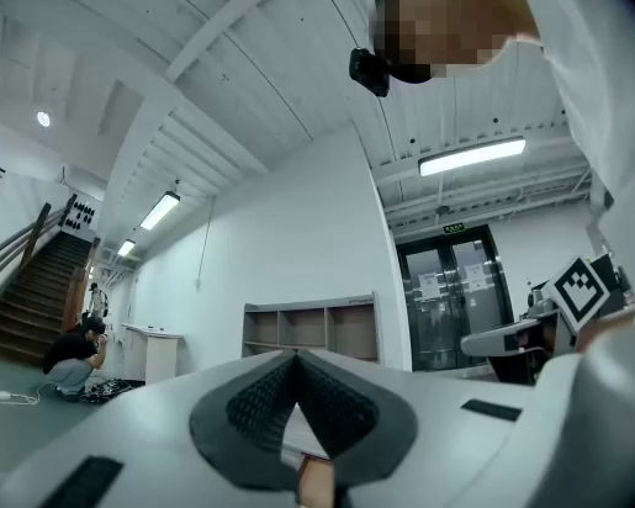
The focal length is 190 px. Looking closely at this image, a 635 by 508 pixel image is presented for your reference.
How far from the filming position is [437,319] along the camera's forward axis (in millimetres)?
2898

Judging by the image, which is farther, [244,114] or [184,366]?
[184,366]

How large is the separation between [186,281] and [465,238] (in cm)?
463.0

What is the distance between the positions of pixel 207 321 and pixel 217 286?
373mm

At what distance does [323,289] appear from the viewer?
1161 millimetres

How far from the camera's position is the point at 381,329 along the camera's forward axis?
84.3 cm

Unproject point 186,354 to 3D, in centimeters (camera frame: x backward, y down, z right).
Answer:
(-162.0, 114.5, -143.4)

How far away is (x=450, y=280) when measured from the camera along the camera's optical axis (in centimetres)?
299.9

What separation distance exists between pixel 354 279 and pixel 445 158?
144.5 cm

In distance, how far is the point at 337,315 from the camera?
3.414ft

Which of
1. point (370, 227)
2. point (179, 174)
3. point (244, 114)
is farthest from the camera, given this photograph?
point (179, 174)

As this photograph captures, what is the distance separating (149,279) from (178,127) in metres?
3.226

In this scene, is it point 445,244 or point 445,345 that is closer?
point 445,345

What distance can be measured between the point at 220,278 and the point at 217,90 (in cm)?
176.1

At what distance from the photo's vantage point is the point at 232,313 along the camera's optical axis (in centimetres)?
147.2

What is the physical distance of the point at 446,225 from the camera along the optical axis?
9.335ft

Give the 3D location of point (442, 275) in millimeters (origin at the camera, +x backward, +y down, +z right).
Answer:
(-3094, 382, 2258)

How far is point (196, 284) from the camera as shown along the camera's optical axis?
1897mm

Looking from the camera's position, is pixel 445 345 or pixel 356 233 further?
pixel 445 345

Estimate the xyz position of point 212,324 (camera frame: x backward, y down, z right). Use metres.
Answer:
(-1.556, 0.696, -1.000)

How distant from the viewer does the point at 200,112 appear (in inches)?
44.28

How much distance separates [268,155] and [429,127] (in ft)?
5.767

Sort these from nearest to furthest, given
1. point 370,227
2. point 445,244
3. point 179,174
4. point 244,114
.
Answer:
point 370,227
point 244,114
point 179,174
point 445,244
